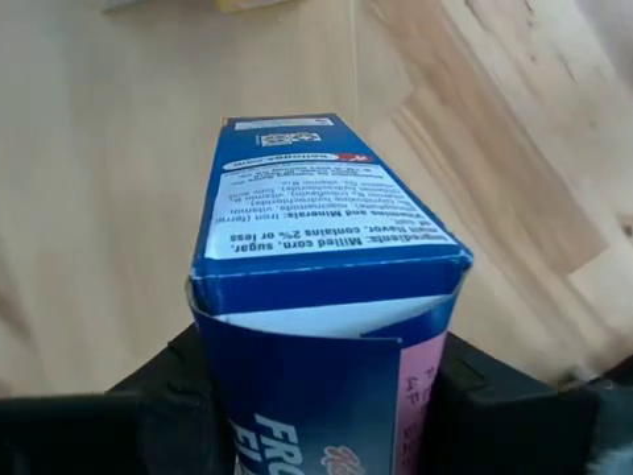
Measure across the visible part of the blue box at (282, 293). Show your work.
Physical size ≈ 3.9 cm
Edges: (189, 274), (445, 328)
Apparent size = √((445 - 189)² + (328 - 274)²) = 262 px
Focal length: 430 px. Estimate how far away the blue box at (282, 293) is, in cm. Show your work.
Depth = focal length × physical size / apparent size = 430 × 3.9 / 262 = 6.4 cm
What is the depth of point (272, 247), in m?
0.064
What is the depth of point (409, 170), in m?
0.267
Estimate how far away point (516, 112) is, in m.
0.257
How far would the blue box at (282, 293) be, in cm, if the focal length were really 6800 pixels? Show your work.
Depth = focal length × physical size / apparent size = 6800 × 3.9 / 262 = 101.2 cm
